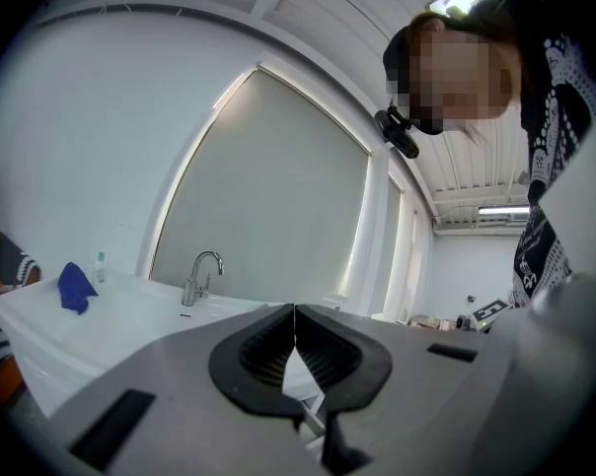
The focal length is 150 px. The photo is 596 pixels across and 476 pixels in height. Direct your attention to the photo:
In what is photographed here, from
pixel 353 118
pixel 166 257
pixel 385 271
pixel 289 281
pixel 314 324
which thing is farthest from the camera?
pixel 385 271

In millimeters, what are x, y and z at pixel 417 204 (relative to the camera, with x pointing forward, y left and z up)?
(2421, -2346, 643)

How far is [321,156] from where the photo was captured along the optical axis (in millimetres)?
1216

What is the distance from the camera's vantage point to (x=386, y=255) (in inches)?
73.27

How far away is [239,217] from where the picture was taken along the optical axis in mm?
856

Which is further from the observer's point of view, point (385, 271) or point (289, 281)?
point (385, 271)

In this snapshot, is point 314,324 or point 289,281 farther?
point 289,281

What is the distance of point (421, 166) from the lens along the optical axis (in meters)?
1.904

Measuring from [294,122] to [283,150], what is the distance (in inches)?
12.87

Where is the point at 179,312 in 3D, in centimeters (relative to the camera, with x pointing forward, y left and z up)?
(44.6, 45.8, -29.5)

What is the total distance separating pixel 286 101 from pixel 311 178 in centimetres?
76.0

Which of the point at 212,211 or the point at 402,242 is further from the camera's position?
the point at 402,242

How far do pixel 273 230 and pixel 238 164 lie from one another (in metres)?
0.491

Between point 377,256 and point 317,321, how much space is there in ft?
5.191

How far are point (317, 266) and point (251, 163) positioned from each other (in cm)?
92.8

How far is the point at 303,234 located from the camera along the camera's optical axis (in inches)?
44.27

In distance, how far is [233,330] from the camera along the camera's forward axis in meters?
0.069

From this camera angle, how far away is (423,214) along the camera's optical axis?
2531 mm

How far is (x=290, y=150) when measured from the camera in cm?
104.2

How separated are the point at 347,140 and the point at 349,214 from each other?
0.860 metres

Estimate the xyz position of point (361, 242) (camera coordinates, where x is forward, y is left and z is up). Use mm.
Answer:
(1466, -655, -52)

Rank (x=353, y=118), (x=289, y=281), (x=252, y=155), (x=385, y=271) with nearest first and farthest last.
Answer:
1. (x=252, y=155)
2. (x=289, y=281)
3. (x=353, y=118)
4. (x=385, y=271)

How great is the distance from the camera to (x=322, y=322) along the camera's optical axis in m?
0.080
